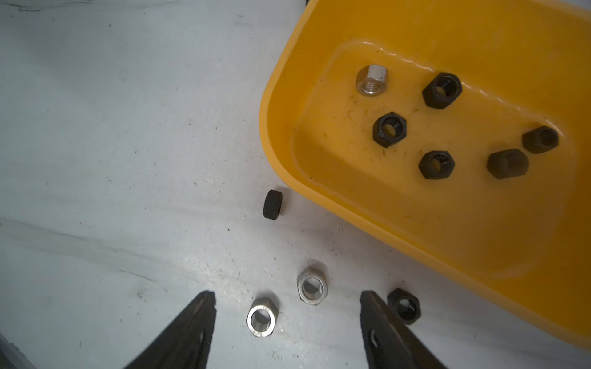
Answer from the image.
Input: Give the depth of the small black hexagonal metal nut at x=388, y=126 relative to the camera. Report lengths in m. Roughly is fine.
Output: ~0.18 m.
Input: Across and up/down, how far is the silver nut at x=372, y=76 from where the TCP is pointing in m? Roughly is fine.
Output: 0.07 m to the right, then 0.09 m up.
Input: From the fingertips, how far forward (along the gripper axis) is the silver nut at x=372, y=76 in m? Roughly is fine.
Output: ~0.13 m.
Input: The small black hexagonal metal nut at x=388, y=126, left of the hand or right of it?
Output: Right.
